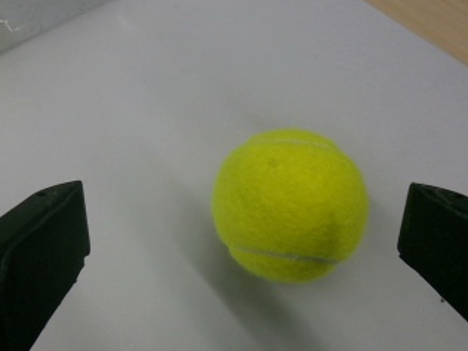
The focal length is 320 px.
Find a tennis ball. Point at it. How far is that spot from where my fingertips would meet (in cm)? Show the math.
Where the fingertips would meet: at (240, 197), depth ≈ 11.2 cm
Tennis ball: at (291, 202), depth ≈ 11.3 cm
Forward = object depth − fingertip depth = 11.3 − 11.2 = 0.1 cm
Right of the fingertips ≈ 1.8 cm
Down from the fingertips ≈ 0.2 cm
Total distance = √(forward² + right² + down²) = √(0.1² + 1.8² + 0.2²) = 1.8 cm
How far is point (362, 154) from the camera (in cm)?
18.9
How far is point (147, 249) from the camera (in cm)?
16.9
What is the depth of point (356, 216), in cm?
11.7
